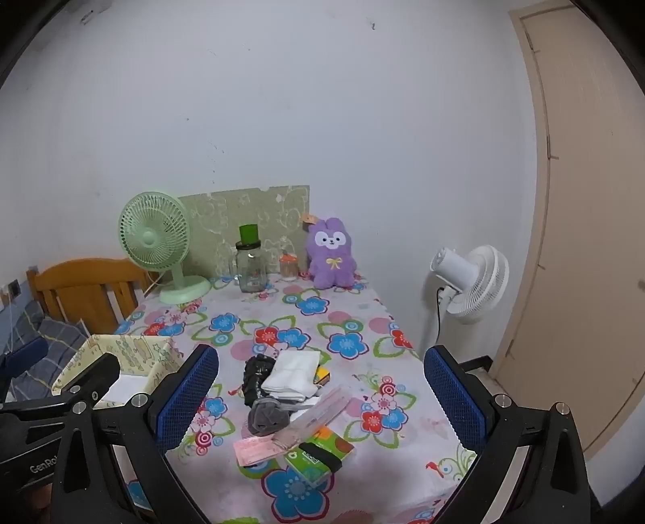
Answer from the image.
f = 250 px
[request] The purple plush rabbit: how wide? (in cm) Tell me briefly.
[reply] Edge to edge, the purple plush rabbit spans 12.1 centimetres.
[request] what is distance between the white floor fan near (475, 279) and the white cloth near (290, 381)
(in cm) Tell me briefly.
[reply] From the white floor fan near (475, 279) to the white cloth near (290, 381) it is 68.7 centimetres.
